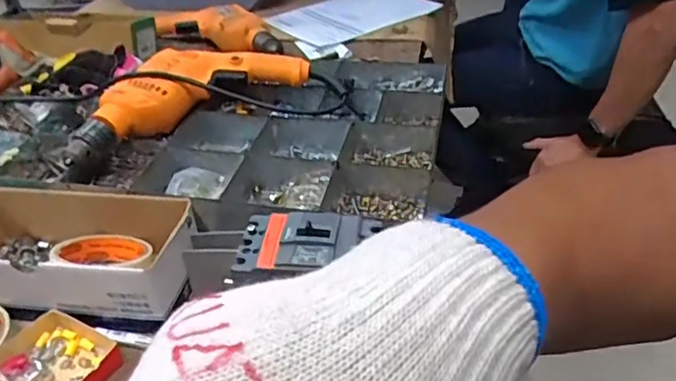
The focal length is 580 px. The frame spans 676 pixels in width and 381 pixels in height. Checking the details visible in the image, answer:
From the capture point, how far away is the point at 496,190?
157.9 centimetres

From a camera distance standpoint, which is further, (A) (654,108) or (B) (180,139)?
(A) (654,108)

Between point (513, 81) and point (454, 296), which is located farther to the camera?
point (513, 81)

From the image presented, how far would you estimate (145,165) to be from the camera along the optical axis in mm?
710

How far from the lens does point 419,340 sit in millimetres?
161

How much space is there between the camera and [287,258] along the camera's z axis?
50.5 centimetres

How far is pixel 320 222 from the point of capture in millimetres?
520

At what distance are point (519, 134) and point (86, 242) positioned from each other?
103.1cm

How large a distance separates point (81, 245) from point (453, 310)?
49.5 centimetres

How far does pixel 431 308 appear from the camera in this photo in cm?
17.0

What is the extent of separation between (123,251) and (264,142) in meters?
0.24

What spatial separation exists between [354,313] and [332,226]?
35.2 centimetres

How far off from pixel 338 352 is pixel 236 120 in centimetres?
61.3

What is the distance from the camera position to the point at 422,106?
78.1cm

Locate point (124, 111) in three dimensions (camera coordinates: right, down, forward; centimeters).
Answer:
(-25.4, -9.4, 69.2)

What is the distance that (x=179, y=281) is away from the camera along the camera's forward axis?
527 millimetres

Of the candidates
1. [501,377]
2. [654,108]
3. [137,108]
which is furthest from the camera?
[654,108]

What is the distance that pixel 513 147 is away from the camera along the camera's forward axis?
1.39 metres

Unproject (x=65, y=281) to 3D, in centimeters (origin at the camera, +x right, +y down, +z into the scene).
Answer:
(-23.2, 7.7, 49.4)

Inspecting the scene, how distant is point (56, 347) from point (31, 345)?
2.1cm

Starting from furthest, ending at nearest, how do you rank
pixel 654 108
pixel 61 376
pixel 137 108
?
pixel 654 108
pixel 137 108
pixel 61 376

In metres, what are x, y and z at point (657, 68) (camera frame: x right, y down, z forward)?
(0.500, -0.190, 0.911)

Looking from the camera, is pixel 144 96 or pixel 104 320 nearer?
pixel 104 320
